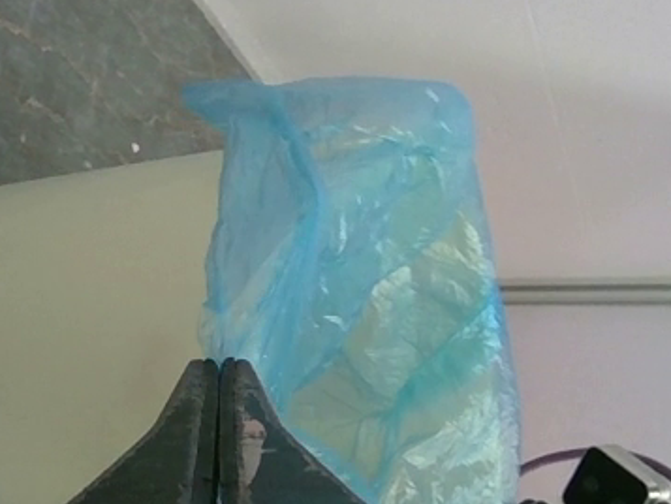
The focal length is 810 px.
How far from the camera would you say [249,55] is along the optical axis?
73.1 centimetres

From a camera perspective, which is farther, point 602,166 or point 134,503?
point 602,166

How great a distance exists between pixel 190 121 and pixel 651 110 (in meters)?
0.415

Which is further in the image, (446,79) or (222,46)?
(446,79)

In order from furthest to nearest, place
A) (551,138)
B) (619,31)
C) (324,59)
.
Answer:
(551,138) > (324,59) > (619,31)

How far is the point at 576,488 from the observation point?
47.9 cm

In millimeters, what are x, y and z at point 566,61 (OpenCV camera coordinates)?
(191, -161, 720)

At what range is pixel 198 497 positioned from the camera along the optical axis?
84mm

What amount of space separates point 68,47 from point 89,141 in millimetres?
60

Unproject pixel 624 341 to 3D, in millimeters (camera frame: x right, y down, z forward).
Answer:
(357, 113, 1069)

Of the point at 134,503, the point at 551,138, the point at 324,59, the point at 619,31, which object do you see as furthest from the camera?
the point at 551,138

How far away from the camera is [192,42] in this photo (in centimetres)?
63.8

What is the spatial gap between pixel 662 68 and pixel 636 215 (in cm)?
25.8

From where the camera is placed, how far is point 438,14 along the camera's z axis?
682 mm

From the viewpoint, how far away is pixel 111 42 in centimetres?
54.1

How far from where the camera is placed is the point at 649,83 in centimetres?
73.4

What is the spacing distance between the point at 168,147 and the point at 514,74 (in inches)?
12.65

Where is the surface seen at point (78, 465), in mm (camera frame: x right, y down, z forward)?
(-65, 54, 198)

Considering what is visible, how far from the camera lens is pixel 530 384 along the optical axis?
108.6cm

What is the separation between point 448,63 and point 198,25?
0.225 m

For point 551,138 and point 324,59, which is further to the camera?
point 551,138

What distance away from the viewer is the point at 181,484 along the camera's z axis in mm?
85
